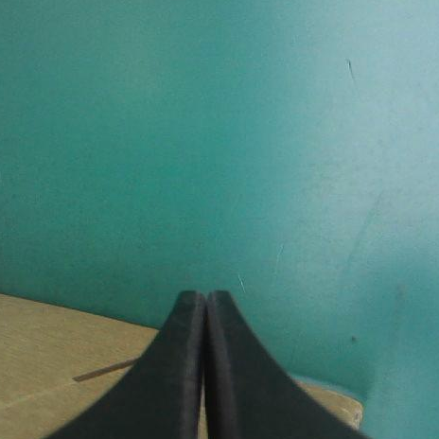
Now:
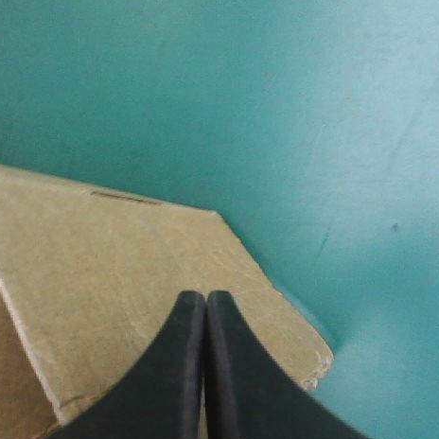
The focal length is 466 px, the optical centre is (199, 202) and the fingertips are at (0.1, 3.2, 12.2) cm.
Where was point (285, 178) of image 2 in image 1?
[253, 294]
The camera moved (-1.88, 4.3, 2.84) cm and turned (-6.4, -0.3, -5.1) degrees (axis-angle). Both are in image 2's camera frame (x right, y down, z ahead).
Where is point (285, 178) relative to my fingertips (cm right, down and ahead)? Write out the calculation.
In image 1: (253, 294)
Lens distortion: small
Without the rotation = (253, 294) rotated by (6.4, 0.3, 5.1) degrees = (249, 245)
Disparity in y = 245 - 178 = 67 px
Pixels from centre = 245 - 202 = 43 px
Depth = (focal length * move down - pixels from centre * move ahead) / disparity = (466 * 4.3 - 43 * 2.84) / 67 = (2003.8 - 122.12) / 67 = 1881.68 / 67 = 28.1 cm
Right of the camera = (x - centre x) * depth / focal length = (285 - 199) * 28.1 / 466 = 5.2 cm
Down from the camera = (y - centre y) * depth / focal length = (178 - 202) * 28.1 / 466 = -1.4 cm
From the fingertips = (right, down, depth) - fingertips = (5.2, -1.4, 28.1) - (0.1, 3.2, 12.2) = (5.1, -4.6, 15.9) cm
Between the fingers? no
